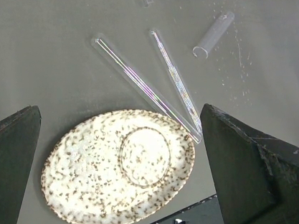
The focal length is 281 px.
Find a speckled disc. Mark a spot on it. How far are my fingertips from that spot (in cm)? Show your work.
Where the fingertips would meet: pixel (119, 112), depth ~ 14.9 cm
Speckled disc: pixel (117, 166), depth ~ 29.6 cm
Forward = object depth - fingertip depth = 29.6 - 14.9 = 14.7 cm
Right of the fingertips ~ -0.1 cm
Down from the fingertips ~ 7.5 cm
Total distance = sqrt(forward**2 + right**2 + down**2) = sqrt(14.7**2 + (-0.1)**2 + 7.5**2) = 16.5 cm
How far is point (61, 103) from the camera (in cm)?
28.7
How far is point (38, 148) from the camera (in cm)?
26.6
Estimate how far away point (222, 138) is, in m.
0.116
